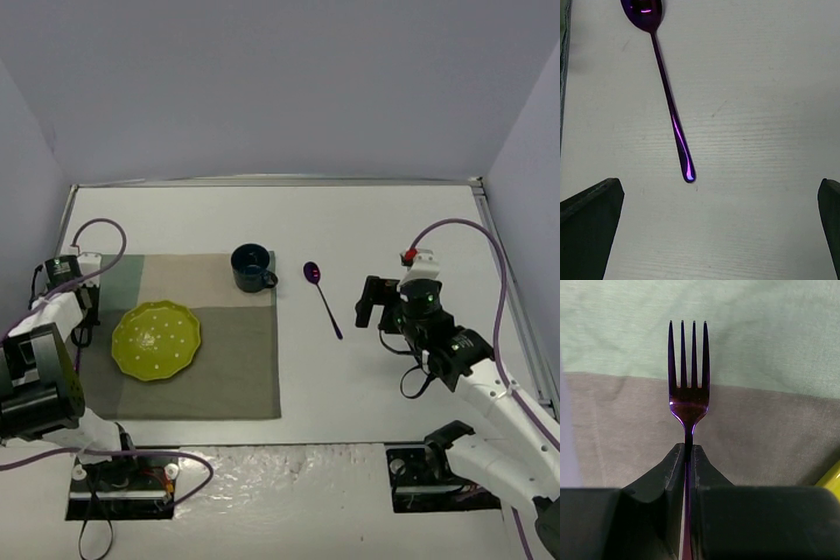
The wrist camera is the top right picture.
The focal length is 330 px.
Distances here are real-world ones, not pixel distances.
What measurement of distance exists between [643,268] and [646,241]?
2.5cm

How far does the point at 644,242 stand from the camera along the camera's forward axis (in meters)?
0.303

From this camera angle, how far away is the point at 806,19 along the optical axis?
11.38 inches

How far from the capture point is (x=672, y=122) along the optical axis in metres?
0.309

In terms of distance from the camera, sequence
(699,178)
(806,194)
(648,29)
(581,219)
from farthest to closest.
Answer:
(648,29) → (699,178) → (806,194) → (581,219)

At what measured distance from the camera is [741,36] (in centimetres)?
30.3

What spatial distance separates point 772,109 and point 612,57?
17.0 cm

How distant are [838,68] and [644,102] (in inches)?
7.10

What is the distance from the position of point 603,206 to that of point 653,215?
0.180 m

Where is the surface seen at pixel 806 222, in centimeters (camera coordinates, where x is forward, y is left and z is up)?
(26.8, -8.8, -6.9)

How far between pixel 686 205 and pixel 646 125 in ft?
0.279

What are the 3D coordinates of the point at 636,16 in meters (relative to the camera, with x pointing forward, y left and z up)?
(0.317, 0.061, 0.118)

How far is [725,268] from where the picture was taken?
281mm

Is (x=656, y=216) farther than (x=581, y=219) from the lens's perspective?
Yes

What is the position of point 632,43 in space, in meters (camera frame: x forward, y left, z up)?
(0.333, 0.068, 0.097)

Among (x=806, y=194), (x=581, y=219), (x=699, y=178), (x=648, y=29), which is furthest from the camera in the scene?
(x=648, y=29)

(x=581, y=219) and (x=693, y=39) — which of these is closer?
(x=581, y=219)

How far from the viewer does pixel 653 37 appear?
32.4 centimetres

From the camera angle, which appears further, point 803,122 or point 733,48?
point 733,48

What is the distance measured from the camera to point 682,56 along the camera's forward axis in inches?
12.45

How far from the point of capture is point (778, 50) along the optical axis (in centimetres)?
29.2

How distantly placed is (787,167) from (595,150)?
0.185 metres

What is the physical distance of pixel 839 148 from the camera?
0.268 meters
